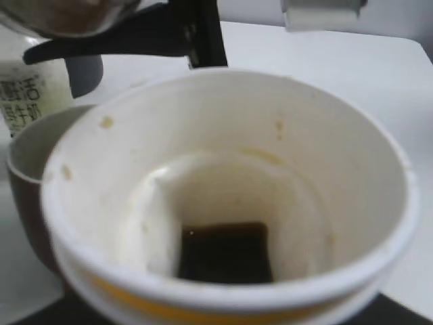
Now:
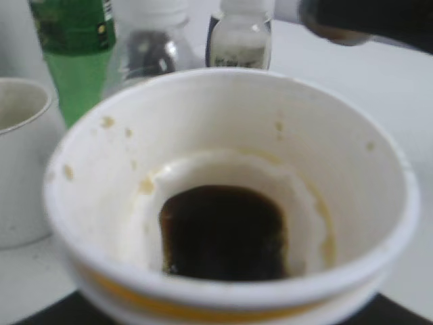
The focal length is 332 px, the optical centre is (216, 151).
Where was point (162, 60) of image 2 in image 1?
out of view
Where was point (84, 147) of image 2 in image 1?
moved
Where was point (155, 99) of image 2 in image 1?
moved
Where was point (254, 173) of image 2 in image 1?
moved
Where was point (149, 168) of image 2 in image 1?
moved
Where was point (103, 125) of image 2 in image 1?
moved
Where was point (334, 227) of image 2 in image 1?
moved
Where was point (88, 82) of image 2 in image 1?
out of view
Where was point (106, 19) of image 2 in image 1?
out of view
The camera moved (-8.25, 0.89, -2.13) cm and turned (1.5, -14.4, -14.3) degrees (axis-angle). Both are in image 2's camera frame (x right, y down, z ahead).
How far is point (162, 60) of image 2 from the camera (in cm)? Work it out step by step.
In image 1: out of view, so can't triangulate
Estimated depth ≈ 15.1 cm
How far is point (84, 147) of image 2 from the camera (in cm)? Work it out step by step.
In image 1: it moved, so can't triangulate
Estimated depth ≈ 7.0 cm
